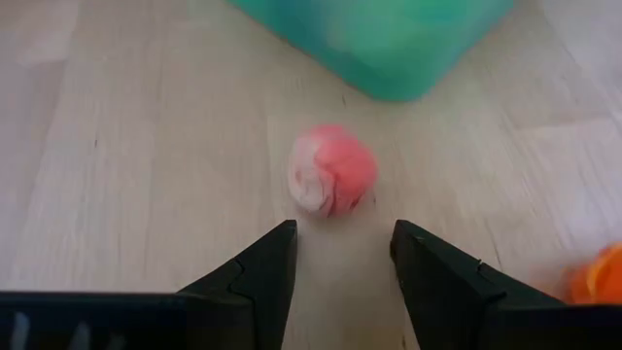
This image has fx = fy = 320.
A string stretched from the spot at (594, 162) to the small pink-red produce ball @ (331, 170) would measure 10.6 centimetres.
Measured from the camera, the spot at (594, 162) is 12.1 centimetres away.
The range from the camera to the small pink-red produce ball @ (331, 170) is 9.7 centimetres.
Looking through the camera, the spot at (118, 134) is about 13.2 centimetres away.
